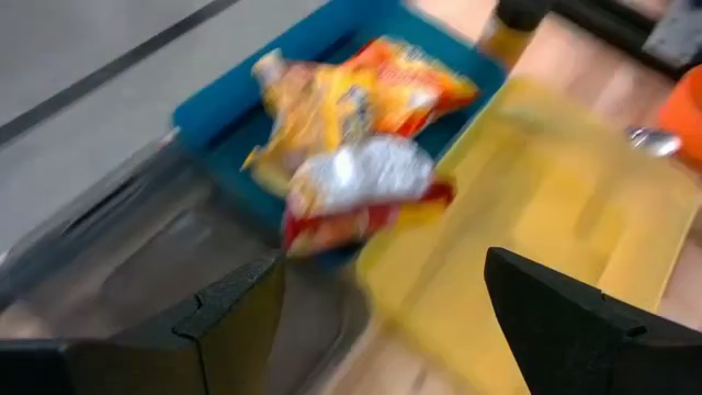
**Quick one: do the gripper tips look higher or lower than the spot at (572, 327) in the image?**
Higher.

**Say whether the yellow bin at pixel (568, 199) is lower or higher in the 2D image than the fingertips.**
Higher.

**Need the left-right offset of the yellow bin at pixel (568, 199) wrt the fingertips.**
20.7 cm right.

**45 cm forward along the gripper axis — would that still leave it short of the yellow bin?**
No.

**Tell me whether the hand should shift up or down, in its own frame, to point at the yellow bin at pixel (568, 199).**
Down.

